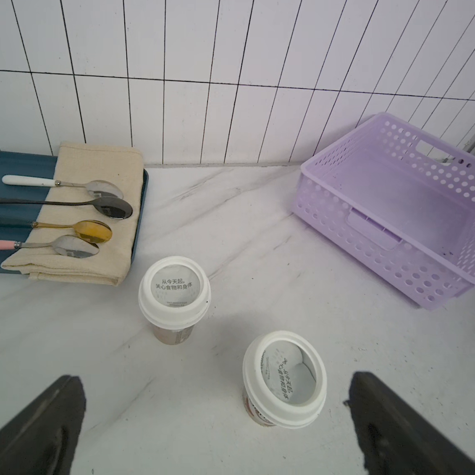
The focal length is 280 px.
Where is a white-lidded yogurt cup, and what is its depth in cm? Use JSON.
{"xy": [282, 367], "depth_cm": 24.4}
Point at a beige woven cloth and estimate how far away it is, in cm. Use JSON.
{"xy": [86, 162], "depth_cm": 46.0}
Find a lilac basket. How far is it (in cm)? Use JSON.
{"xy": [397, 194], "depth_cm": 56.1}
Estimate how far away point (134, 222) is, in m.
0.41
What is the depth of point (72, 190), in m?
0.43
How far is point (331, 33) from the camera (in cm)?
47.9
